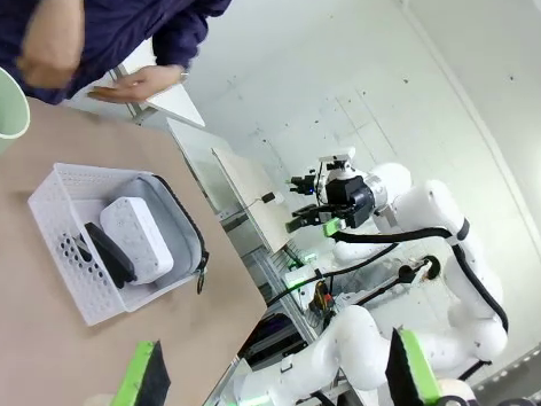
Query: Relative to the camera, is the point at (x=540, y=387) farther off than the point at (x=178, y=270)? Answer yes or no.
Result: yes
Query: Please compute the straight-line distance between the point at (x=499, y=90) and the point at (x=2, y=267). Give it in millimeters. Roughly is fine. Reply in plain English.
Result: Roughly 2801mm.
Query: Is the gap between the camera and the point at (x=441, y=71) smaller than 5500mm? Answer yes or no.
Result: yes
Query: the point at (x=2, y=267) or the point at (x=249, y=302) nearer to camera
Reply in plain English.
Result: That's the point at (x=2, y=267).
